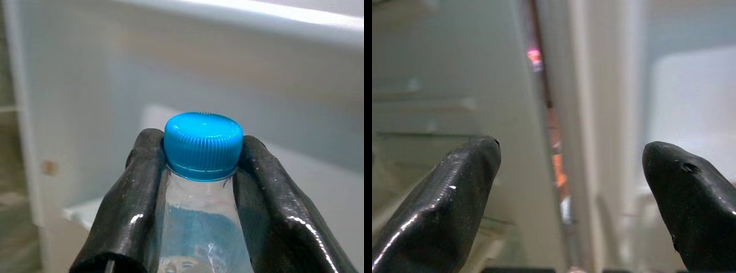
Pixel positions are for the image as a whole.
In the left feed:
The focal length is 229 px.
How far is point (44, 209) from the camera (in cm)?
23.1
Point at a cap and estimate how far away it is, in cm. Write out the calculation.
Location: (203, 143)
Edge pixels: (163, 143), (240, 150)
Apparent span = sqrt((240 - 163)**2 + (150 - 143)**2) = 77 px
Actual span ~ 2.7 cm
Distance from the camera = focal length * actual span / apparent span = 229 * 2.7 / 77 = 8.0 cm
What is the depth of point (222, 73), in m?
0.171
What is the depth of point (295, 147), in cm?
16.8
